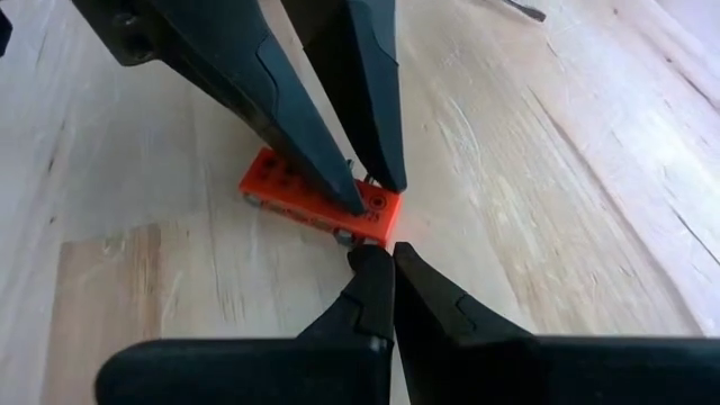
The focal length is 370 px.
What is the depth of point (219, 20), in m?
0.08
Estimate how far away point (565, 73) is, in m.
0.15
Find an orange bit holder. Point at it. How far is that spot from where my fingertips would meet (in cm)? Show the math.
Where the fingertips would meet: at (394, 265), depth: about 10.9 cm
Orange bit holder: at (273, 187), depth: about 11.9 cm
Forward = object depth - fingertip depth = 11.9 - 10.9 = 1.0 cm
Right of the fingertips: about -3.8 cm
Down from the fingertips: about -2.4 cm
Distance = sqrt(forward^2 + right^2 + down^2) = sqrt(1.0^2 + (-3.8)^2 + (-2.4)^2) = 4.6 cm
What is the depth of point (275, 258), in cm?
11.5
